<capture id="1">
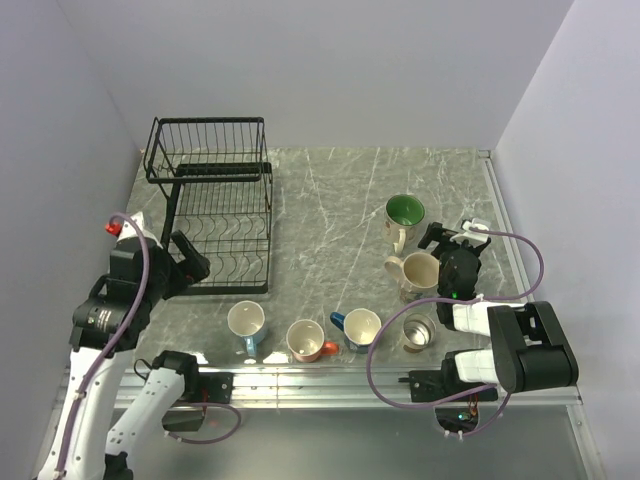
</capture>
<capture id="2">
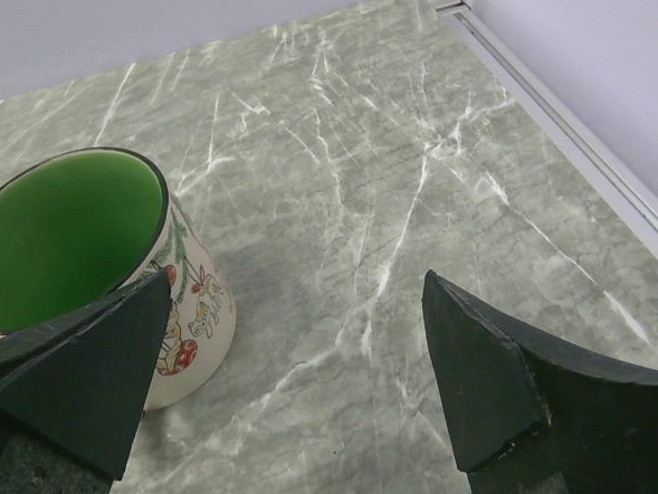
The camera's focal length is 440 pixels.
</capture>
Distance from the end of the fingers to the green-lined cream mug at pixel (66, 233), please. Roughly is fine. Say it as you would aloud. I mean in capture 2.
six inches
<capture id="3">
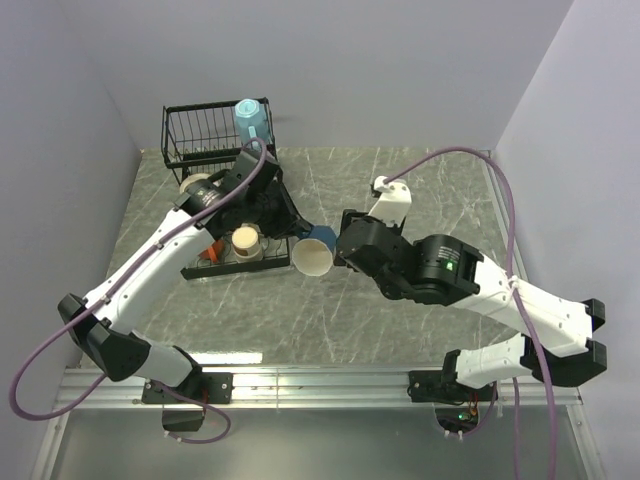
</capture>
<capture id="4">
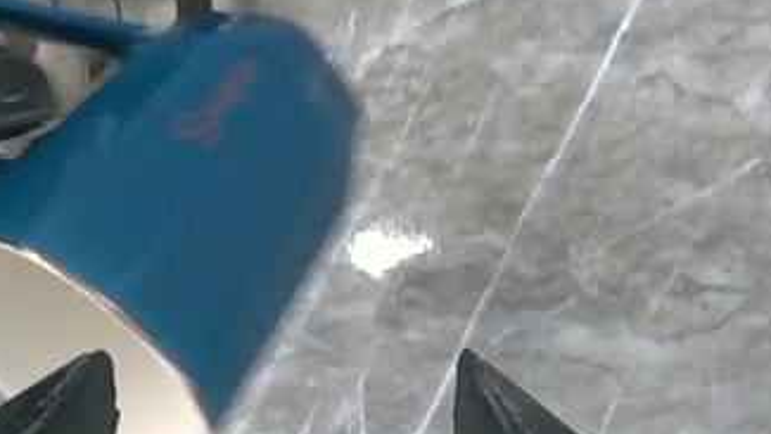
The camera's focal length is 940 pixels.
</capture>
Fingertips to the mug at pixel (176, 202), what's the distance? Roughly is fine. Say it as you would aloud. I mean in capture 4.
three inches
